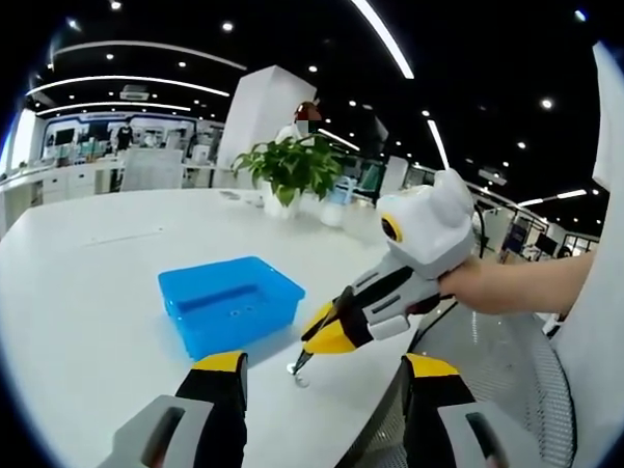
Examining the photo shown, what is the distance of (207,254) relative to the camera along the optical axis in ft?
1.405

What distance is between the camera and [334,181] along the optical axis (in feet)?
2.673

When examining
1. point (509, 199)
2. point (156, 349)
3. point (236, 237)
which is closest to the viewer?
point (156, 349)

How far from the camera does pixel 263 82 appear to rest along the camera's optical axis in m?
2.731

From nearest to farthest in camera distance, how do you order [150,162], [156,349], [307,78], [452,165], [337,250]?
[156,349] → [337,250] → [150,162] → [307,78] → [452,165]

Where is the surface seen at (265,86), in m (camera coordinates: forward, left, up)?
(2.700, 0.731, 2.223)

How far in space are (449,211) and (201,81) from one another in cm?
520.8

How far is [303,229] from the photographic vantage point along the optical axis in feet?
2.503

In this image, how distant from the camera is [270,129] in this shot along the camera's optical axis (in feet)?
9.883

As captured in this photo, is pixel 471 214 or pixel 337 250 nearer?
pixel 471 214

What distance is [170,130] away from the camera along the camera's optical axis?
405.2 centimetres

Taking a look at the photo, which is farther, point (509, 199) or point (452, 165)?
point (452, 165)

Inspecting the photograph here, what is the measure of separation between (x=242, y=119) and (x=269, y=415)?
364.2 cm

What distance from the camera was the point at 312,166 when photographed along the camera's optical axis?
2.401 ft

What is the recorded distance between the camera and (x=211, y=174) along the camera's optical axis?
3484mm

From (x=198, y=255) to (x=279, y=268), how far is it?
0.176 meters

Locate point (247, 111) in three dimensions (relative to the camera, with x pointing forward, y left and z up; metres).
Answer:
(2.930, 1.020, 1.917)

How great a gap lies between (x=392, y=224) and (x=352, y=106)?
457.9cm

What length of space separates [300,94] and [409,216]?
3734 millimetres

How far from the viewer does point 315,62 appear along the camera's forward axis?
2.611m

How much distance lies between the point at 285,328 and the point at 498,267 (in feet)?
0.889

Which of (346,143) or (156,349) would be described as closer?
(156,349)

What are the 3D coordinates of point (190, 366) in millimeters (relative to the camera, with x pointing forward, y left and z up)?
(178, 135, -139)
